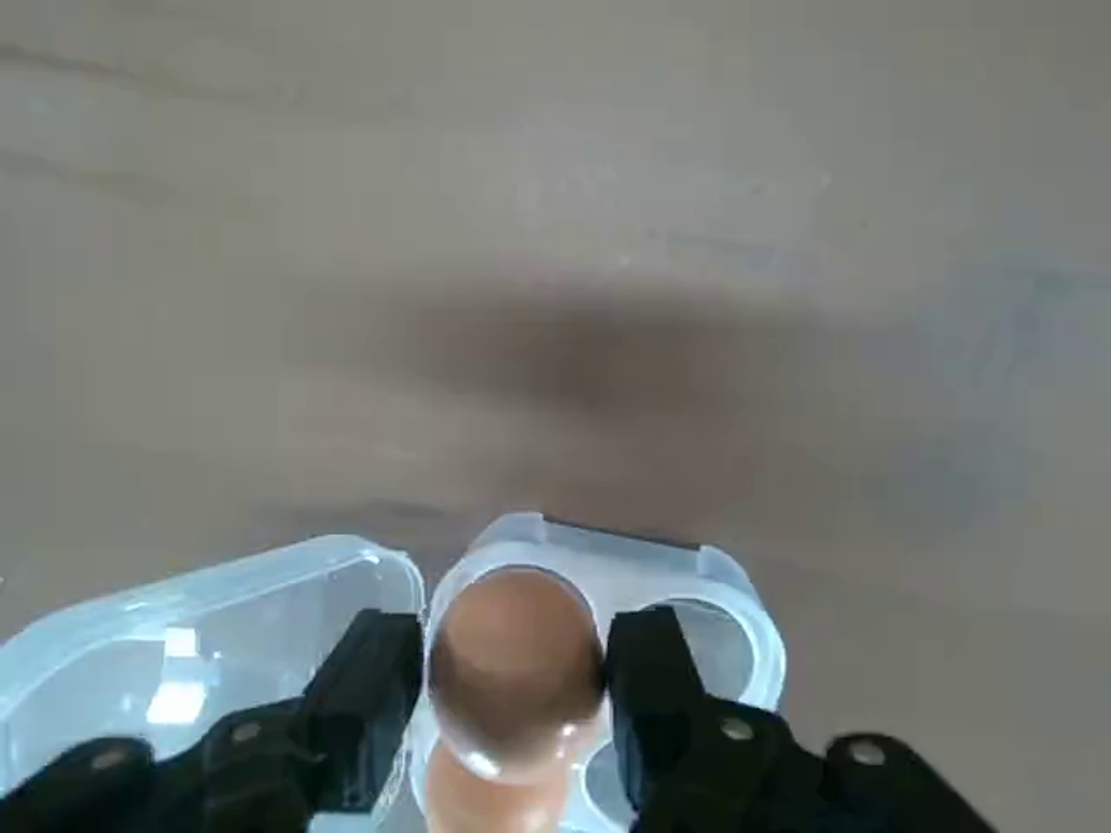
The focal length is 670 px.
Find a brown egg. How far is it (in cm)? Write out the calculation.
Position in the image: (464, 802)
Opposite edges: (426, 787), (568, 787)
Size in pixels = 568 − 426 = 142 px
Real size ≈ 4.0 cm
Distance = focal length × real size ÷ size in pixels = 670 × 4.0 ÷ 142 = 18.9 cm
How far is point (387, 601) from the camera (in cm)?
19.4
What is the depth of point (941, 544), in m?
0.21
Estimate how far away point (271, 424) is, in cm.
22.3
